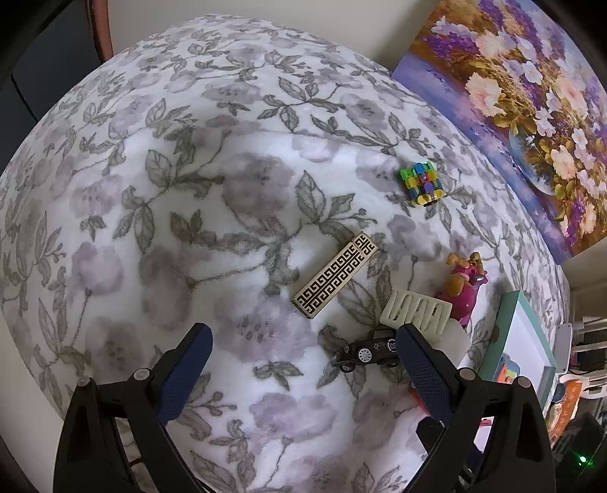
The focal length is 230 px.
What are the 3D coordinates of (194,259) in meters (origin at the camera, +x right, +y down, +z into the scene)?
(-0.081, 0.000, 0.161)

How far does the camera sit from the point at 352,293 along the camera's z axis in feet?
0.597

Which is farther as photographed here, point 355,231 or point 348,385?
point 355,231

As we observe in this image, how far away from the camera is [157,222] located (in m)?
0.161

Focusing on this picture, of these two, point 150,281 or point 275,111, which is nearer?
point 150,281

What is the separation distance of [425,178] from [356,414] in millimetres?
221

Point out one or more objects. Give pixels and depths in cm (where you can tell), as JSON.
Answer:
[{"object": "cream clip", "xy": [416, 310], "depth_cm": 15.1}, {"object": "black toy car", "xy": [367, 350], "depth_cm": 14.2}, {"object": "multicoloured block toy", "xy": [422, 182], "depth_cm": 19.2}, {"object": "flower painting", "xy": [512, 98]}, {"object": "gold-and-black patterned bar", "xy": [333, 275], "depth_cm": 16.7}]

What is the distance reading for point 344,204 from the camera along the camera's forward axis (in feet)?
0.655

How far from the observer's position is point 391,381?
6.71 inches

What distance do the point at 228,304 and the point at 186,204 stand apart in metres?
0.088

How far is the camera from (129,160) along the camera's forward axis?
16.6cm

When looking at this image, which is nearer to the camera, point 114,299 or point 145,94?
point 114,299

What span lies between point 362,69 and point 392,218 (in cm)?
28.6

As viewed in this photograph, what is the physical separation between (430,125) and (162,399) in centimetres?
41.4

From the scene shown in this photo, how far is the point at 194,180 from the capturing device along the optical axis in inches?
6.92

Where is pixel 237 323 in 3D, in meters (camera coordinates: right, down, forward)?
(-0.046, 0.045, 0.158)

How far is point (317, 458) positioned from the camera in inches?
5.55

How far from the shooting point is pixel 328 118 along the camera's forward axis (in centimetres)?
22.7
